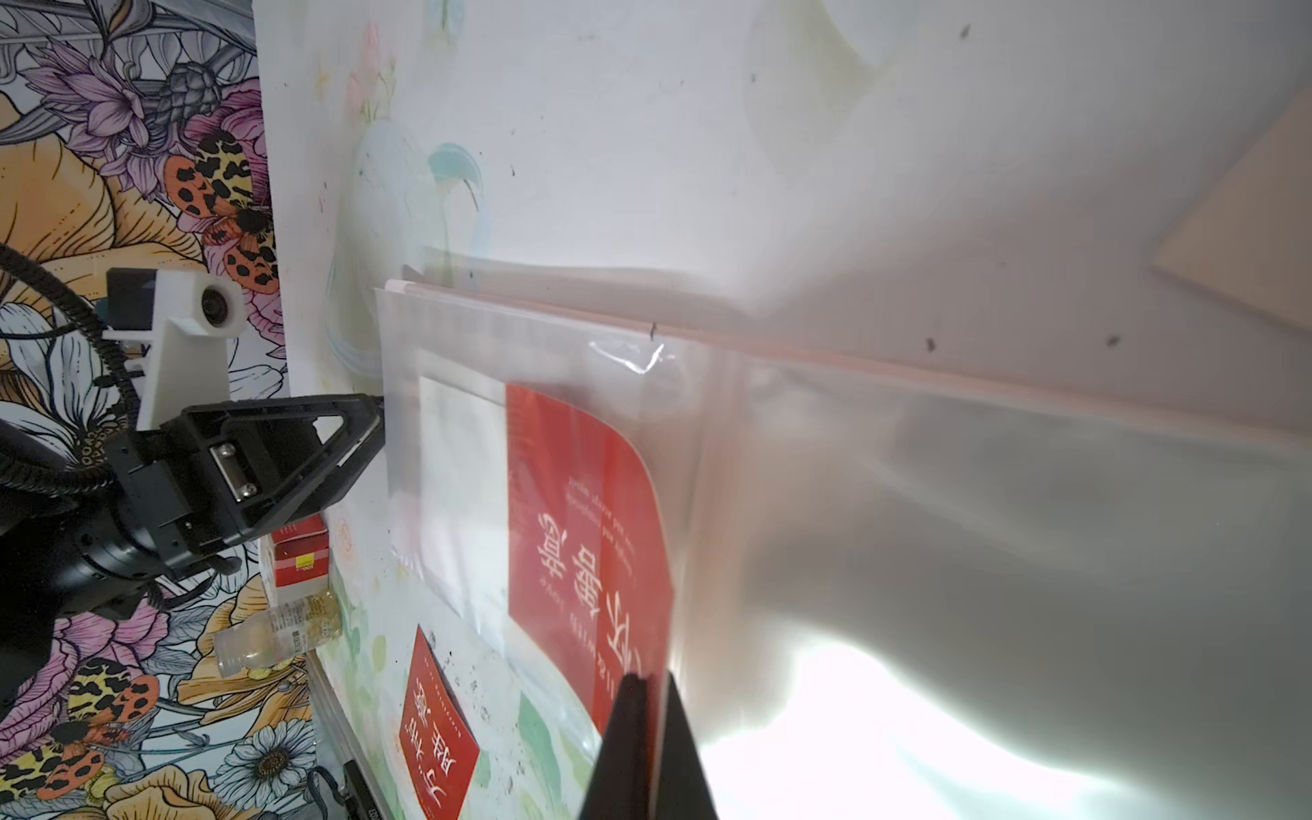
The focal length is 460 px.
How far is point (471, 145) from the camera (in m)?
0.203
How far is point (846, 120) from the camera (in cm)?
10.1
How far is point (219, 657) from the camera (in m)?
0.415
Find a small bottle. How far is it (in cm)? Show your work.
Position in the image: (277, 631)
Edge pixels: (268, 609), (286, 659)
Span in pixels = √((286 - 268)² + (659 - 609)²) = 53 px
Physical span ≈ 4.9 cm
Depth = focal length · physical span / span in pixels = 460 · 4.9 / 53 = 42.5 cm
